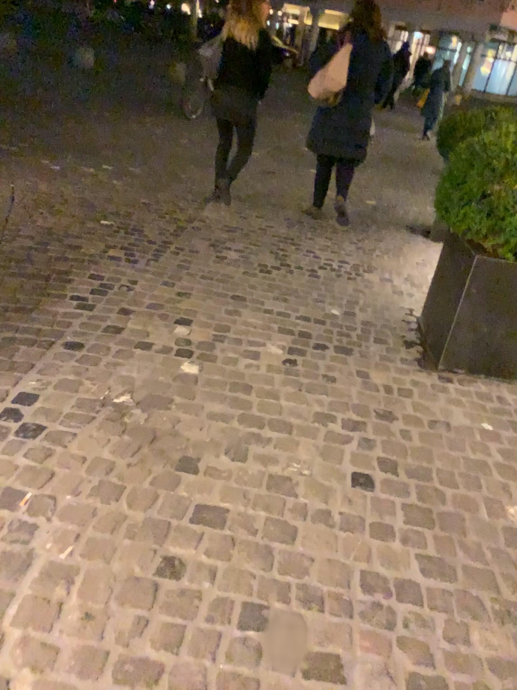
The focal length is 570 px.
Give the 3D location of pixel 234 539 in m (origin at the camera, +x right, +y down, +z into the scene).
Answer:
(-0.07, 0.58, 1.62)

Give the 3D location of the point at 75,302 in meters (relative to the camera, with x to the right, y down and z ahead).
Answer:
(-0.93, -0.18, 2.88)

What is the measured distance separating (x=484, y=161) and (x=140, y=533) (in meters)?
2.11

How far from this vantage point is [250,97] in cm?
469

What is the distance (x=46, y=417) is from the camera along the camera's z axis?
6.59 ft

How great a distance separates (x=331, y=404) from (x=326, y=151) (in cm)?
295

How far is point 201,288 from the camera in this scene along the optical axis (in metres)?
3.30

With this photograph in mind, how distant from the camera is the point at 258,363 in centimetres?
258

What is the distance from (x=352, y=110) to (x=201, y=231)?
1.57 meters

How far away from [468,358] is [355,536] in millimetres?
1343

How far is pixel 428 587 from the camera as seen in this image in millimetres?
1566

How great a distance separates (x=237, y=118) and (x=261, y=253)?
1428mm

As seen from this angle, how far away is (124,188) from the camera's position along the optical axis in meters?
4.94

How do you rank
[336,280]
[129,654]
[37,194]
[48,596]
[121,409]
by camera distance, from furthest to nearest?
1. [37,194]
2. [336,280]
3. [121,409]
4. [48,596]
5. [129,654]

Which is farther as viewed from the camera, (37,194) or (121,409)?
(37,194)

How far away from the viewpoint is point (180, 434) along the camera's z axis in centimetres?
203

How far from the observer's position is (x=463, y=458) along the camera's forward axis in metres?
2.15

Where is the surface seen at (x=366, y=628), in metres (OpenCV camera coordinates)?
(0.27, 0.73, 1.43)

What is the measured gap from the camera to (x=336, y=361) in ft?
8.89

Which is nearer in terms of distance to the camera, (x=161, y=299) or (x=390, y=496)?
(x=390, y=496)

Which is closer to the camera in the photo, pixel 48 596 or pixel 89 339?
pixel 48 596

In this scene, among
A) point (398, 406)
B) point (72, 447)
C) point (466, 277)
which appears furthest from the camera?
point (466, 277)

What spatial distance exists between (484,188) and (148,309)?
1703mm
